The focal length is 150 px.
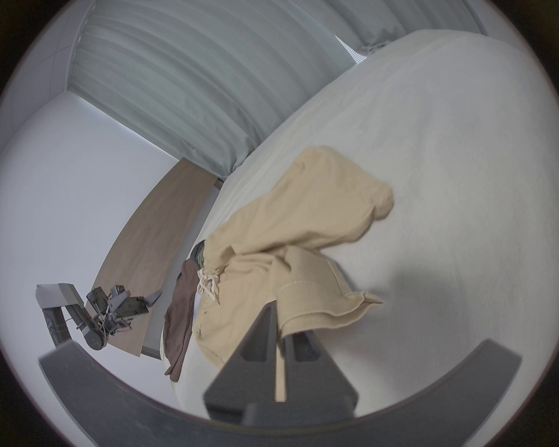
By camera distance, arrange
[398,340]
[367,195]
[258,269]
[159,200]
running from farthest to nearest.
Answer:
1. [159,200]
2. [258,269]
3. [367,195]
4. [398,340]

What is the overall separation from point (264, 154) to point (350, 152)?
0.57 metres

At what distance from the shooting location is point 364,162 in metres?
0.19

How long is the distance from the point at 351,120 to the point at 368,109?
0.151ft

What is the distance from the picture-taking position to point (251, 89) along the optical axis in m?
0.78

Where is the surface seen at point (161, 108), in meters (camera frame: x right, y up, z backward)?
(-0.932, 0.917, -0.817)

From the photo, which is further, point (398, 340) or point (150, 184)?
point (150, 184)

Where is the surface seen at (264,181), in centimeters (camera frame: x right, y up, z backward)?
(-4.8, 13.9, -48.2)

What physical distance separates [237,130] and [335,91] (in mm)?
762

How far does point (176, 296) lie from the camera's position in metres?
0.46

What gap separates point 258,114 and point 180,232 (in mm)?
996

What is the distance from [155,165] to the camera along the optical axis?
3.326 feet

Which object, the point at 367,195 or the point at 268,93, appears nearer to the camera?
the point at 367,195

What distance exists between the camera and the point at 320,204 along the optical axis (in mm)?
170

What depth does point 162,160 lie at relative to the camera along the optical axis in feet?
3.52

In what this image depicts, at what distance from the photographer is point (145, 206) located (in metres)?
0.84

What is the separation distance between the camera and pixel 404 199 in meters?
0.12

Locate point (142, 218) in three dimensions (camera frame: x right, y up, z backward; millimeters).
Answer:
(-919, 34, -801)

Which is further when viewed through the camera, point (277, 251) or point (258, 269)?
point (258, 269)

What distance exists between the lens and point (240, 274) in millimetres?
288

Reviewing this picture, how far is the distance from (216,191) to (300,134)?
3.407ft

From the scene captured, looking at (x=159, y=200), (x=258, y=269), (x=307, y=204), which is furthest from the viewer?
(x=159, y=200)

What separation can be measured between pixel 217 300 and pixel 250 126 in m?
1.14
